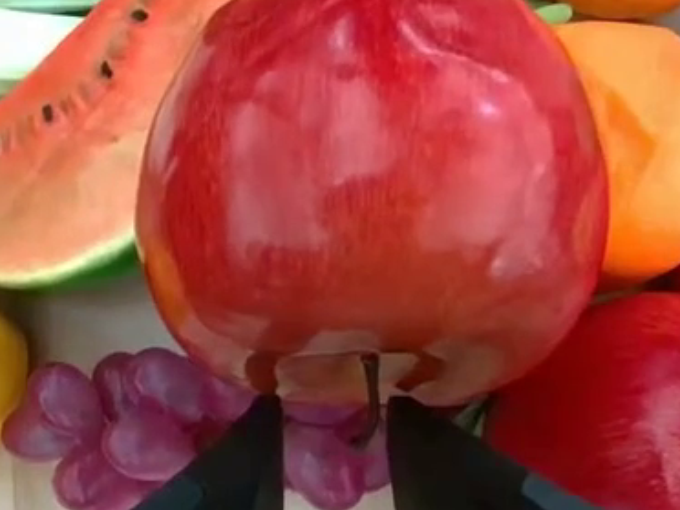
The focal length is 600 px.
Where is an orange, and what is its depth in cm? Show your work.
Position in the image: (657, 132)
Edges: (628, 24), (676, 264)
Size in the image = sqrt((676 - 628)**2 + (264 - 24)**2) = 245 px
Actual size ~ 5.3 cm
Depth = focal length * actual size / size in the image = 600 * 5.3 / 245 = 13.0 cm
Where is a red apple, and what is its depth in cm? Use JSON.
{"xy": [373, 176], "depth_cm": 7.2}
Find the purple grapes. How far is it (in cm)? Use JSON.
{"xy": [145, 439], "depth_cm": 13.8}
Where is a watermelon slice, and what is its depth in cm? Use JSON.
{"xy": [28, 201], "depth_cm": 15.3}
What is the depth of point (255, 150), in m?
0.07
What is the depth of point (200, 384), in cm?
14.8
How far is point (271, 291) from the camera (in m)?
0.08
